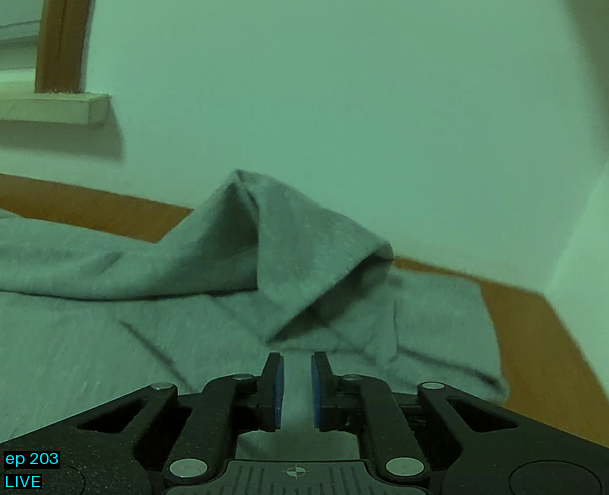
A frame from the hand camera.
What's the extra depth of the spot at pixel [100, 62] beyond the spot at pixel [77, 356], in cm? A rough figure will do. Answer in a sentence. My estimate is 18 centimetres.
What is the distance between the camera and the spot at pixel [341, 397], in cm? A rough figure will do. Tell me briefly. Roughly 10 centimetres from the viewpoint.
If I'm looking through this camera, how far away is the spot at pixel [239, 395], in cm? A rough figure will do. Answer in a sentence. The depth is 9 centimetres.
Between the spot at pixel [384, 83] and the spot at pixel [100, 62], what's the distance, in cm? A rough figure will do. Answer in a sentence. I get 42 centimetres.
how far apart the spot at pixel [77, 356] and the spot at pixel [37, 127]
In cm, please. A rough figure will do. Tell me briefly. About 46 centimetres.
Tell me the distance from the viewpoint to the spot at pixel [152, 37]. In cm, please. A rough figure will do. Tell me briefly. Depth: 43 centimetres.
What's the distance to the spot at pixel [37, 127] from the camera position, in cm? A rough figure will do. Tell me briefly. 47 centimetres, roughly.
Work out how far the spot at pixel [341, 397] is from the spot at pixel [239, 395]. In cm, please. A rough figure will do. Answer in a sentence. My estimate is 3 centimetres.
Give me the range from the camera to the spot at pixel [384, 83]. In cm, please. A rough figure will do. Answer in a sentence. That's 45 centimetres.
